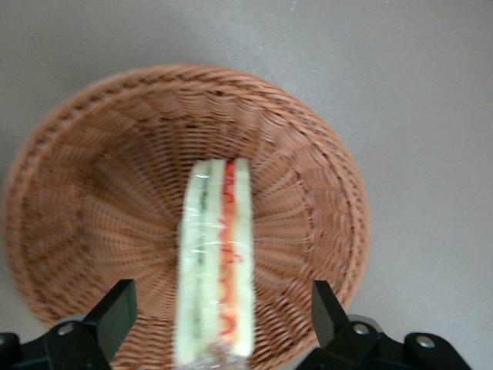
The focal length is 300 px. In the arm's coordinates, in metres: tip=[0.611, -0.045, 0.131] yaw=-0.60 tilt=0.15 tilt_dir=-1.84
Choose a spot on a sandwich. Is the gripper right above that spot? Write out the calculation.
Sandwich: at (218, 262)
Where the gripper would land: (227, 243)
Gap right in the picture: about -0.006 m
Gap up in the picture: about -0.010 m
Picture right, in the arm's axes = (cos(yaw), sin(yaw)) = (cos(-0.60), sin(-0.60)) = (0.825, -0.565)
Picture up, in the arm's axes = (-sin(yaw), cos(yaw)) = (0.565, 0.825)
Move = gap right * picture right + gap up * picture up = -0.006 * (0.825, -0.565) + (-0.010) * (0.565, 0.825) = (-0.011, -0.005) m
Target = tip + move = (0.611, -0.045) + (-0.011, -0.005) = (0.600, -0.050) m
Length of the move = sqrt((-0.011)^2 + (-0.005)^2) = 0.012 m
Lined up (within 0.02 m)? 0.012 < 0.02, so yes
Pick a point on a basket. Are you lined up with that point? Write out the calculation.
Basket: at (92, 176)
Where the gripper would land: (227, 243)
Gap right in the picture: about -0.116 m
Gap up in the picture: about 0.033 m
Picture right, in the arm's axes = (cos(yaw), sin(yaw)) = (cos(-0.60), sin(-0.60)) = (0.825, -0.565)
Picture up, in the arm's axes = (-sin(yaw), cos(yaw)) = (0.565, 0.825)
Move = gap right * picture right + gap up * picture up = -0.116 * (0.825, -0.565) + 0.033 * (0.565, 0.825) = (-0.077, 0.093) m
Target = tip + move = (0.611, -0.045) + (-0.077, 0.093) = (0.534, 0.048) m
Length of the move = sqrt((-0.077)^2 + 0.093^2) = 0.121 m
Lined up (within 0.02 m)? 0.121 >= 0.02, so no
